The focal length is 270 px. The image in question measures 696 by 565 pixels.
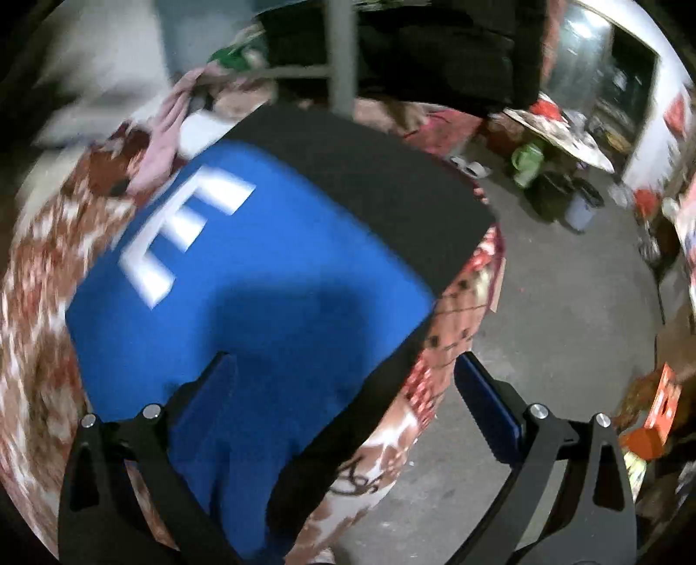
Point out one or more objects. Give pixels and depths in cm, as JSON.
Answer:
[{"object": "concrete floor", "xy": [566, 304], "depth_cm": 98.7}]

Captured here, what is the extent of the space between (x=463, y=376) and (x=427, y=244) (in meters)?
0.089

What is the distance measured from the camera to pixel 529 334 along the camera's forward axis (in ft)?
3.003

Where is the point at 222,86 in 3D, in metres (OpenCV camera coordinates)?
(-0.399, -0.624, 0.613)

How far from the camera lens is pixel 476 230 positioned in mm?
169

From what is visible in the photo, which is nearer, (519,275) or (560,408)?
(560,408)

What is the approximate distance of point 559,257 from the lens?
45.94 inches

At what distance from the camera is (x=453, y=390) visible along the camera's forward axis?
80.4cm

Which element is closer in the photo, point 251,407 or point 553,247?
point 251,407

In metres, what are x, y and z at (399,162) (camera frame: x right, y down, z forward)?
(0.040, -0.092, 0.190)

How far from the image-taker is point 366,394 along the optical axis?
145 millimetres

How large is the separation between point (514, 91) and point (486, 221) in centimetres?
45.0

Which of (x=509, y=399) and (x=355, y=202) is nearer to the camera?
(x=509, y=399)

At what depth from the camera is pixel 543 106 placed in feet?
3.747

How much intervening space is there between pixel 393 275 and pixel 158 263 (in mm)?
163

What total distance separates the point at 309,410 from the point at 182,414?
0.080m

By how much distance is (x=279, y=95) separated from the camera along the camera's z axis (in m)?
0.532

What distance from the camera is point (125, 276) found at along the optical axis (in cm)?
15.3
